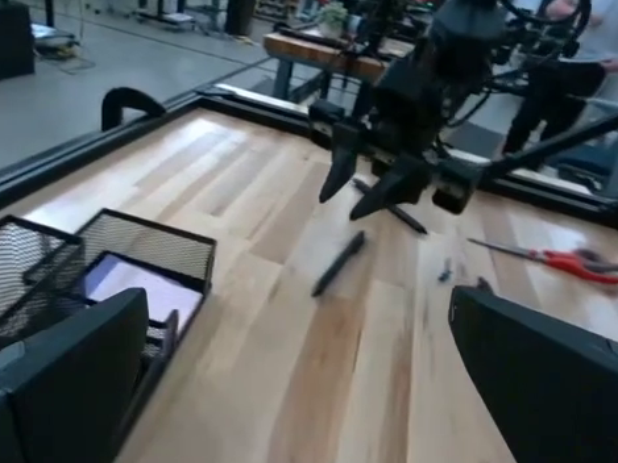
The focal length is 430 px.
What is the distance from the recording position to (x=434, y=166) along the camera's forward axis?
0.425m

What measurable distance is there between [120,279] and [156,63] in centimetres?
460.6

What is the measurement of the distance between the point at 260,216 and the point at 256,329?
0.184 m

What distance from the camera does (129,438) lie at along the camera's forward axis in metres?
0.245

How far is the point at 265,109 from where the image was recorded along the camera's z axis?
81.2cm

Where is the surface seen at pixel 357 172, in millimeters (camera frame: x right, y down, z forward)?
(74, -92, 680)

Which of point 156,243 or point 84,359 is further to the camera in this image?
point 156,243

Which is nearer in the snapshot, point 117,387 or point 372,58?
point 117,387

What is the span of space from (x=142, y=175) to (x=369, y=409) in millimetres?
384

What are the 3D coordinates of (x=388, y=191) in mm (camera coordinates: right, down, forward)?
(75, -39, 424)

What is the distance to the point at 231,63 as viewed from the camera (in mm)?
4696

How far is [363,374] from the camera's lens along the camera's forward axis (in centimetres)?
33.6

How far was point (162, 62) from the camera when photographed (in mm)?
4420

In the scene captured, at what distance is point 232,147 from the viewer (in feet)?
2.161

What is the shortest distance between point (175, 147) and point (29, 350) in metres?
0.585

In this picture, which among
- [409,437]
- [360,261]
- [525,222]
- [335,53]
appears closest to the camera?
[409,437]

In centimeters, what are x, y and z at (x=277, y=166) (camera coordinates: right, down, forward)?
(-4.8, -9.6, 63.2)

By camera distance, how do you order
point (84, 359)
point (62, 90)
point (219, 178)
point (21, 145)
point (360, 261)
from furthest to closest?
point (62, 90) → point (21, 145) → point (219, 178) → point (360, 261) → point (84, 359)

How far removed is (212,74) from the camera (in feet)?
14.413

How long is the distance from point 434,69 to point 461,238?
0.241 metres

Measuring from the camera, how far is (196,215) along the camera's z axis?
47.2cm

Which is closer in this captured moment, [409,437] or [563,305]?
[409,437]

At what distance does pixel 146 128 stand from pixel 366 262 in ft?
1.290
